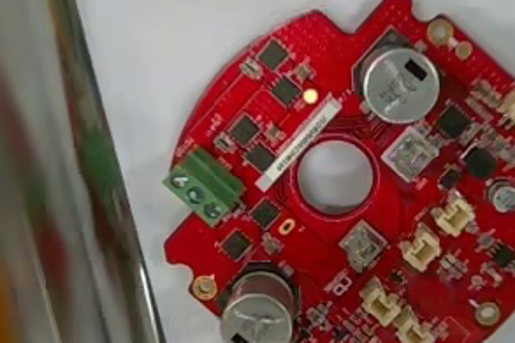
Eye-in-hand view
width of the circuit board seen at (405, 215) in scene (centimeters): 8.8
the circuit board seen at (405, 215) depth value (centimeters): 16.5
